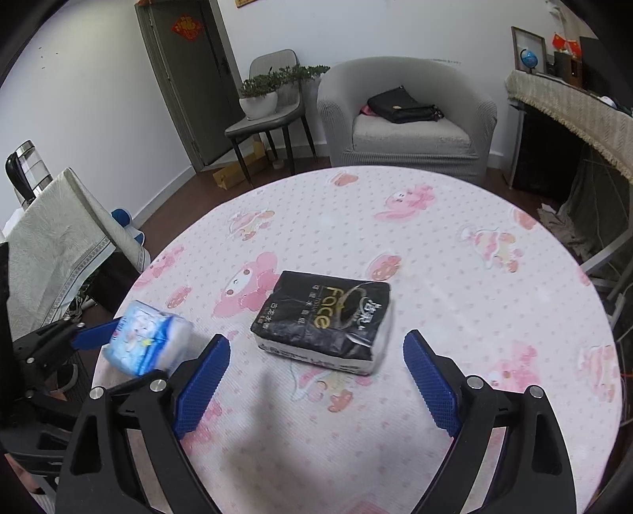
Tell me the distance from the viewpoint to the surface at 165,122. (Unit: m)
1.60 m
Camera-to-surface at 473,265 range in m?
0.16 m
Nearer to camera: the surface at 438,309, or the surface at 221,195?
the surface at 438,309
